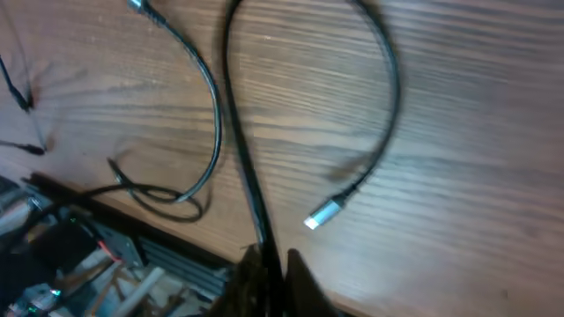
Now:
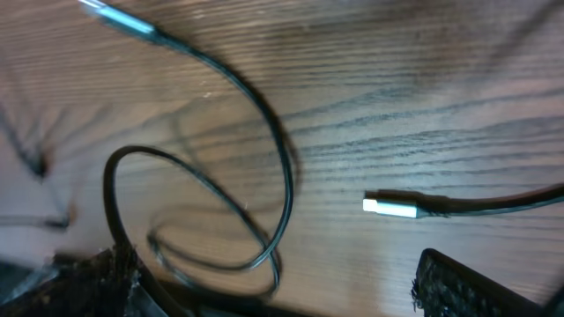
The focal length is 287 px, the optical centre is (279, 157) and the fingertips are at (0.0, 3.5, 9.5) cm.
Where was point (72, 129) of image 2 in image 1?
[56, 80]
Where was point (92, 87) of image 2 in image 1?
[75, 54]
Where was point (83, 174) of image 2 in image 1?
[62, 115]
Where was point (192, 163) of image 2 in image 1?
[139, 125]
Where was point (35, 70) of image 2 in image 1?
[32, 29]
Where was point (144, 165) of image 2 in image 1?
[108, 118]
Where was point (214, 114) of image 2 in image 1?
[158, 96]
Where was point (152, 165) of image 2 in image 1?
[114, 119]
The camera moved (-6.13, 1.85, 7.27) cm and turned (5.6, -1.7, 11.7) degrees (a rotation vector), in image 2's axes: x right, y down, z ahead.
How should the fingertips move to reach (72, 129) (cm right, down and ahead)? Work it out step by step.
In image 1: (56, 80)
Lens distortion: small
Corrected for the turn = (56, 80) rotated by (-5.6, 1.7, -11.7) degrees = (64, 154)
Disparity in y = 154 - 129 = 25 px
Pixels from centre = 154 - 157 = -3 px
Depth = (focal length · move down - pixels from centre · move ahead) / disparity = (287 · 1.85 - (-3) · 7.27) / 25 = (530.95 - (-21.81)) / 25 = 552.76 / 25 = 22.1 cm
Right of the camera ≈ -16.1 cm
Down from the camera ≈ -2.1 cm
Offset = (right, down, depth) - fingertips = (-16.1, -2.1, 22.1) - (0.0, 3.5, 9.5) = (-16.1, -5.6, 12.6) cm
Between the fingers? no
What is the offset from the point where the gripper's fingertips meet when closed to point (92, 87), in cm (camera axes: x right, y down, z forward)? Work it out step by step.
In image 1: (75, 54)
Lens distortion: small
Corrected for the turn = (75, 54) rotated by (-5.6, 1.7, -11.7) degrees = (79, 127)
Disparity in y = 127 - 87 = 40 px
Pixels from centre = 127 - 157 = -30 px
Depth = (focal length · move down - pixels from centre · move ahead) / disparity = (287 · 1.85 - (-30) · 7.27) / 40 = (530.95 - (-218.1)) / 40 = 749.05 / 40 = 18.7 cm
Right of the camera = (x - centre x) · depth / focal length = (92 - 279) · 18.7 / 287 = -12.2 cm
Down from the camera = (y - centre y) · depth / focal length = (87 - 157) · 18.7 / 287 = -4.6 cm
Offset = (right, down, depth) - fingertips = (-12.2, -4.6, 18.7) - (0.0, 3.5, 9.5) = (-12.2, -8.1, 9.2) cm
Between the fingers? no
